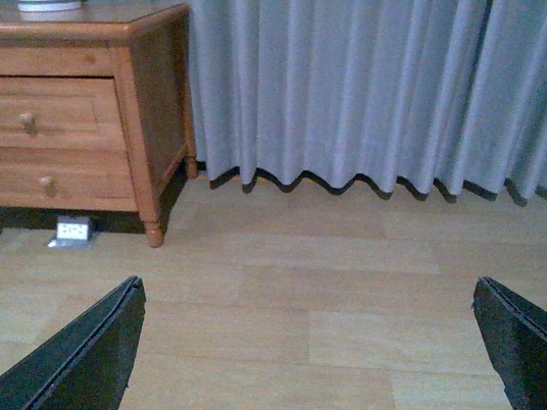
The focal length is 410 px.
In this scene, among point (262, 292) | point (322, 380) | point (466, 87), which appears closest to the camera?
point (322, 380)

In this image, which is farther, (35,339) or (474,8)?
(474,8)

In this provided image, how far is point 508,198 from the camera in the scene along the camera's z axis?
1.152 m

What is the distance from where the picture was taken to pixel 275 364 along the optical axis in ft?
2.309

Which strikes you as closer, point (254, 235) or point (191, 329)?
point (191, 329)

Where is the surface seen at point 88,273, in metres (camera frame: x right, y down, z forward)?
(-0.411, 0.153, 0.899)

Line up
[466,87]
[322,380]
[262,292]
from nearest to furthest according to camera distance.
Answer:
[322,380], [262,292], [466,87]

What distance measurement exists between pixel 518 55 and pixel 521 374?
1079 millimetres

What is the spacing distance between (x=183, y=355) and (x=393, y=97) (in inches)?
30.30

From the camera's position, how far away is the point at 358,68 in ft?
3.206

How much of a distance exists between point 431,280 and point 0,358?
84.5cm

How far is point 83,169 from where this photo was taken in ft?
2.735

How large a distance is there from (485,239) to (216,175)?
2.392ft

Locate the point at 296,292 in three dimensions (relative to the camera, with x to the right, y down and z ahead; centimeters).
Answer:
(4.8, 18.3, 85.5)

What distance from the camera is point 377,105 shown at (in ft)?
3.430

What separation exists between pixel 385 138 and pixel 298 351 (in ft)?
2.036

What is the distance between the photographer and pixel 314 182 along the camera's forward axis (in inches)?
48.51

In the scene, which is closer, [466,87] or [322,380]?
[322,380]

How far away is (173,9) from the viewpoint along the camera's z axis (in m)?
0.861

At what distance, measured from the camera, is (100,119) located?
2.541 ft

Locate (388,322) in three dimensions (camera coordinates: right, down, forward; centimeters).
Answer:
(22.1, 22.7, 78.2)

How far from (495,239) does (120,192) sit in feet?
2.925

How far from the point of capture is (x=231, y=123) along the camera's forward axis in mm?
1113
